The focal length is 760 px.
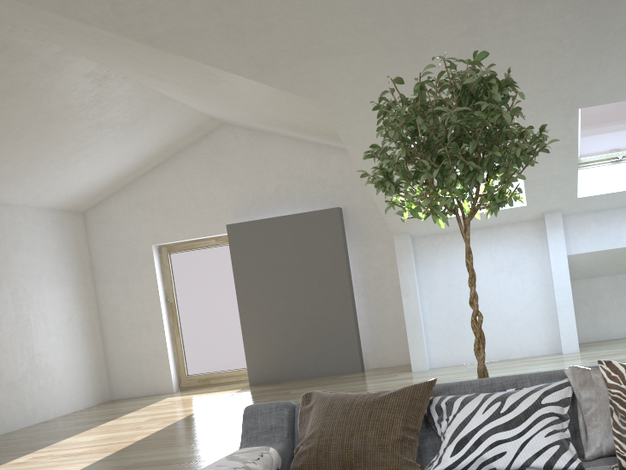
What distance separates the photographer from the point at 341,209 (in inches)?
412

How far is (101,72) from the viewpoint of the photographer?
831 cm

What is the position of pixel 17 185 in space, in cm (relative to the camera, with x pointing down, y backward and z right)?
(-57, -981, -352)

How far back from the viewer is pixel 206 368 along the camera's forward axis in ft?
37.1

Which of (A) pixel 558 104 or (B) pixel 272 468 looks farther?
(A) pixel 558 104

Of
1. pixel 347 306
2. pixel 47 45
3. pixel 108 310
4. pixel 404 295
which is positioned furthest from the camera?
pixel 108 310

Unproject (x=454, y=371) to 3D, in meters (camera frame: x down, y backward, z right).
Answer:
(1.59, -8.70, 1.65)

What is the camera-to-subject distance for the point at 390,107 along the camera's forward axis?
11.1 feet

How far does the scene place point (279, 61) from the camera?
20.9 feet

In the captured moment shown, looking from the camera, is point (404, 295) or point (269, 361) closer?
point (404, 295)

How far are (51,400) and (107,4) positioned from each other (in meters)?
6.09

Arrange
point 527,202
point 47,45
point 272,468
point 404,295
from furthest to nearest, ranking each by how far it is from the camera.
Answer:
point 404,295
point 527,202
point 47,45
point 272,468

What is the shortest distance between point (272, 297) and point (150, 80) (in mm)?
3396

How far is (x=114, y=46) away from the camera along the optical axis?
6.74 meters

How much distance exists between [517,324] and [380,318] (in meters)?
2.07

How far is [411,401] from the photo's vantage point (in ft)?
8.80

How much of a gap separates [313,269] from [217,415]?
294 centimetres

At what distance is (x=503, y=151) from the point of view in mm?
3097

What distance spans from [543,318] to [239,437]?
432 centimetres

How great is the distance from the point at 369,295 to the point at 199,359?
2.77 m

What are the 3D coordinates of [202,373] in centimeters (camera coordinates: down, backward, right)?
(204, -1134, -162)

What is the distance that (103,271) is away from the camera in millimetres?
11591

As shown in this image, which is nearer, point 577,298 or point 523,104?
point 523,104
